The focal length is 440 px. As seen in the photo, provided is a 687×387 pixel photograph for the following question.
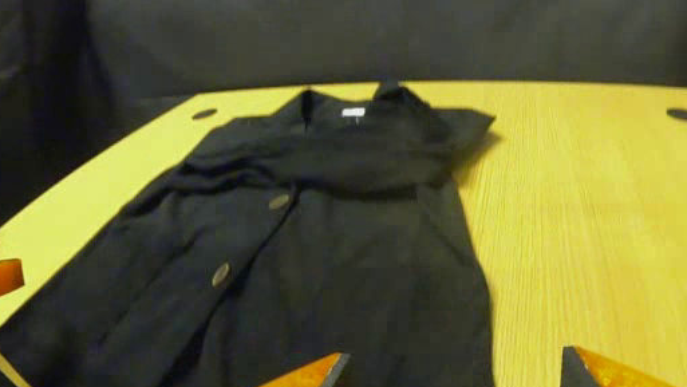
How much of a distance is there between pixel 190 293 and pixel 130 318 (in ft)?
0.204

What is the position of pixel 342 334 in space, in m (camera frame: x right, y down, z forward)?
(-0.004, 0.109, 0.293)

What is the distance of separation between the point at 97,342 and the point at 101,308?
0.163 feet

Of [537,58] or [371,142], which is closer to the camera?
[371,142]

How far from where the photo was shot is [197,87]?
3.518 feet

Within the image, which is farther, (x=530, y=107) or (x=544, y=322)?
(x=530, y=107)

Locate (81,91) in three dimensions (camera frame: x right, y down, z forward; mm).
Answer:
(-804, -342, 1113)

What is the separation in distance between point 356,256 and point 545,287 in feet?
0.518

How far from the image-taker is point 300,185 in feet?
1.644

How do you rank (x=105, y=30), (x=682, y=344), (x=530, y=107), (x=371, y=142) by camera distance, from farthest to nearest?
(x=105, y=30) → (x=530, y=107) → (x=371, y=142) → (x=682, y=344)

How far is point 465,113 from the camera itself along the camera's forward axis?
59.2 cm

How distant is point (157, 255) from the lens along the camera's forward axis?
0.425 meters

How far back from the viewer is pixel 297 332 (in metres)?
0.301

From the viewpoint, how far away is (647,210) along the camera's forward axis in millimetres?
348

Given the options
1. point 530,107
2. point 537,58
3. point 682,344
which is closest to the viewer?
point 682,344

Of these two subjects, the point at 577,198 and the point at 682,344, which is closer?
the point at 682,344

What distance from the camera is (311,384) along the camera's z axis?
0.415ft

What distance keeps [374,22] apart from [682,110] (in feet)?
1.996

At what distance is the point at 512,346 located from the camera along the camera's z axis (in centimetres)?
25.2

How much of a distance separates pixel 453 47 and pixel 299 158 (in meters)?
0.469

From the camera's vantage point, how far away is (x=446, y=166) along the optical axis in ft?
1.553

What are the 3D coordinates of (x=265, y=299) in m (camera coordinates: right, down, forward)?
(-0.064, 0.093, 0.339)

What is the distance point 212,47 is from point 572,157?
0.872 meters
